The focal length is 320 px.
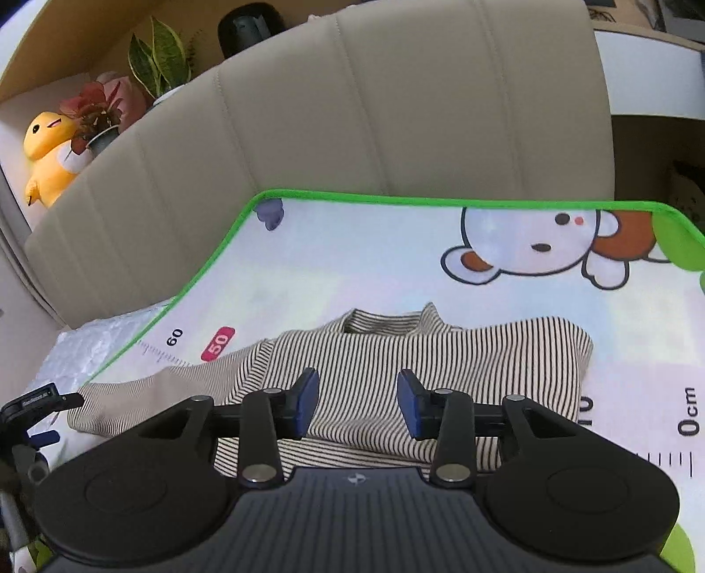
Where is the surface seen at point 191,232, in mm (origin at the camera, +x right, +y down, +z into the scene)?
(-300, -127, 525)

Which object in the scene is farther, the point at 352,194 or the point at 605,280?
the point at 352,194

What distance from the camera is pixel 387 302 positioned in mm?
359

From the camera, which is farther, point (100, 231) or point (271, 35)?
point (271, 35)

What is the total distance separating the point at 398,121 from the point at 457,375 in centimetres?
33.3

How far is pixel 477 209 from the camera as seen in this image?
38.8cm

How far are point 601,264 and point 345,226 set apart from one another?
325 millimetres

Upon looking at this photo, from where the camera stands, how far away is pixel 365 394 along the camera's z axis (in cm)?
24.4

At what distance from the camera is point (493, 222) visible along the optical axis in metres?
0.37

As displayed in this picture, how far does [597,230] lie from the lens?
305 mm

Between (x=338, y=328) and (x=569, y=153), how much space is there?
393mm

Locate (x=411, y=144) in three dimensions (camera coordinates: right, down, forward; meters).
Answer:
(0.065, -0.211, 0.400)

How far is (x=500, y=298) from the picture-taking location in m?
0.31

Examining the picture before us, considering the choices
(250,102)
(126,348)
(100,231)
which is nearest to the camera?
(250,102)

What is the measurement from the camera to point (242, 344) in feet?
1.27

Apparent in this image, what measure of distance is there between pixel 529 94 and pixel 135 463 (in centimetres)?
48.8

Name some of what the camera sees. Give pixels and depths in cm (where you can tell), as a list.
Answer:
- white quilted cover (88, 348): 57.0 cm
- green-edged play mat (353, 264): 42.0 cm
- yellow plush toy (48, 150)
- beige padded headboard (353, 110): 38.3 cm

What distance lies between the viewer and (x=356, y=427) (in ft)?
0.75
